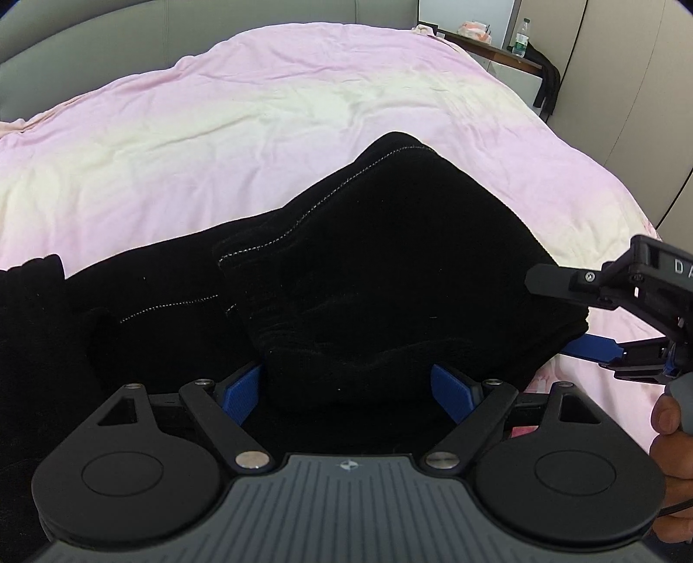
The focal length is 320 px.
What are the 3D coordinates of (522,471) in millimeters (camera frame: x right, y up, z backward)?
(36, -38, -51)

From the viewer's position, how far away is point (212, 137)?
0.386m

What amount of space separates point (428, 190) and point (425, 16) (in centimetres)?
145.1

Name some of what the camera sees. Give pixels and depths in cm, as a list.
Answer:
- pink bedspread (259, 108): 44.9 cm
- bottle (520, 45): 105.0 cm

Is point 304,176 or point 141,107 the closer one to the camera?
point 304,176

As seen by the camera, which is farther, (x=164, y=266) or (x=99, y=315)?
(x=164, y=266)

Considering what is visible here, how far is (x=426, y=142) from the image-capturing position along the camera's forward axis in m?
0.398

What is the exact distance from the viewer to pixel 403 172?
21.4 centimetres

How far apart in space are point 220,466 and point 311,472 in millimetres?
20

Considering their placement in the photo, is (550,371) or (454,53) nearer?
(550,371)

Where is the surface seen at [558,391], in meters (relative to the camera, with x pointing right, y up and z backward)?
(0.065, -0.033, -0.080)

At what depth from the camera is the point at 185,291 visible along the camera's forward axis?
209 millimetres

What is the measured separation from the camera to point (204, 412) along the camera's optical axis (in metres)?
0.076

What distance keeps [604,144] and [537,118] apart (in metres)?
1.031

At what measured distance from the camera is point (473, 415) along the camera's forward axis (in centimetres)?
7.6

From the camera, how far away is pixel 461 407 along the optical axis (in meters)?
0.100

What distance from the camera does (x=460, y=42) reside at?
105.3 centimetres

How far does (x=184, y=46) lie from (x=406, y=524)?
1.128 metres
